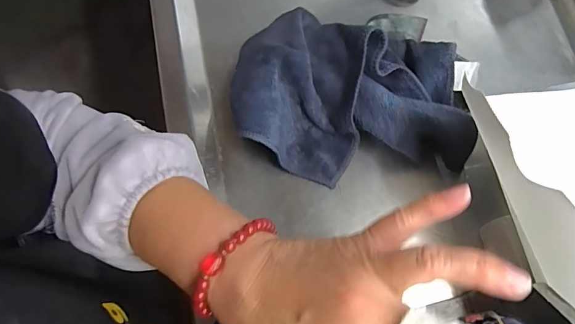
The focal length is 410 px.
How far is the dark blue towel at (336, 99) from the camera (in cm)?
37.3
